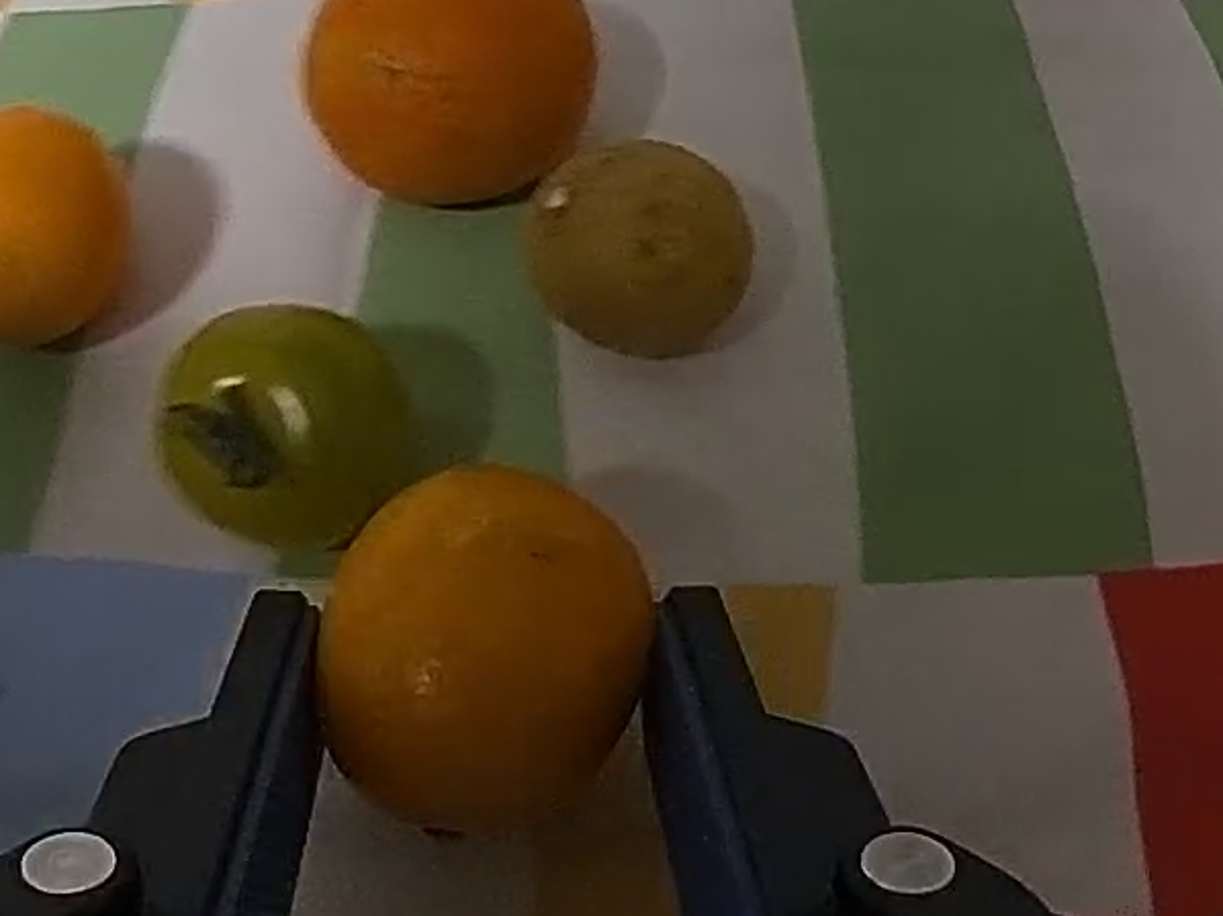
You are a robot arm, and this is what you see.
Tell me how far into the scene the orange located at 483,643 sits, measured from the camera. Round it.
10cm
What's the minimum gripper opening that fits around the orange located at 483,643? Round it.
3cm
